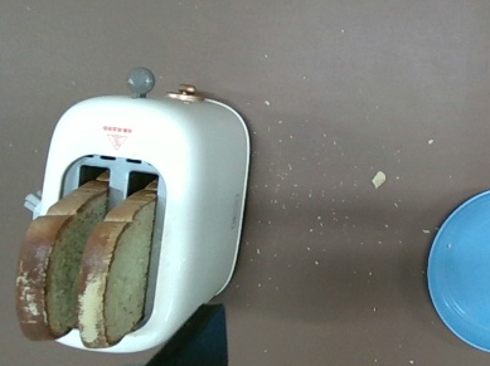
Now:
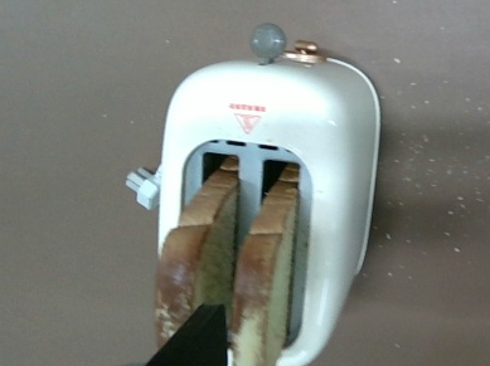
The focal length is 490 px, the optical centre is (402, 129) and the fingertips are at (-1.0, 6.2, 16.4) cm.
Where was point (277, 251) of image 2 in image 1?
[123, 233]
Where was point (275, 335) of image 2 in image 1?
[123, 307]
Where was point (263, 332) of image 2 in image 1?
[103, 293]
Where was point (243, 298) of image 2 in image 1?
[89, 266]
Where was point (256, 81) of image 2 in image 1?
[125, 109]
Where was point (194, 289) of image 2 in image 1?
[51, 262]
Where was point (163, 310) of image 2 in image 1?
[22, 276]
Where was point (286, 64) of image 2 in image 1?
[158, 99]
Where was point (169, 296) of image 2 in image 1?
[29, 266]
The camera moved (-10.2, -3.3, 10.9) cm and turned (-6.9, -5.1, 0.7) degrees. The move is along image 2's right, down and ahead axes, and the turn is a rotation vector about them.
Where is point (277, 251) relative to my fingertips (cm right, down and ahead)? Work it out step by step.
Same point in image 1: (123, 233)
Lens distortion: small
With the camera's turn undone = (123, 233) rotated by (6.9, 5.1, -0.7) degrees = (183, 172)
Disparity in x = 183 - 277 = -94 px
Pixels from centre = 183 - 402 = -219 px
Depth = (focal length * move right - pixels from centre * move ahead) / disparity = (490 * (-10.2) - (-219) * 10.9) / (-94) = (-4998 - (-2387.1)) / (-94) = -2610.9 / (-94) = 27.8 cm
Right of the camera = (x - centre x) * depth / focal length = (277 - 402) * 27.8 / 490 = -7.1 cm
Down from the camera = (y - centre y) * depth / focal length = (251 - 129) * 27.8 / 490 = 6.9 cm
From the fingertips = (right, down, depth) - fingertips = (-7.1, 6.9, 27.8) - (-1.0, 6.2, 16.4) = (-6.1, 0.7, 11.4) cm
Between the fingers? no
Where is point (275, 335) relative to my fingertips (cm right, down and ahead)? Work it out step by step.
Same point in image 1: (123, 307)
Lens distortion: small
With the camera's turn undone = (123, 307) rotated by (6.9, 5.1, -0.7) degrees = (188, 239)
Disparity in y = 239 - 335 = -96 px
Pixels from centre = 239 - 129 = 110 px
Depth = (focal length * move down - pixels from centre * move ahead) / disparity = (490 * (-3.3) - 110 * 10.9) / (-96) = (-1617 - 1199) / (-96) = -2816 / (-96) = 29.3 cm
Right of the camera ≈ -7.7 cm
Down from the camera ≈ 12.5 cm
From the fingertips = (right, down, depth) - fingertips = (-7.7, 12.5, 29.3) - (-1.0, 6.2, 16.4) = (-6.7, 6.3, 12.9) cm
Between the fingers? no
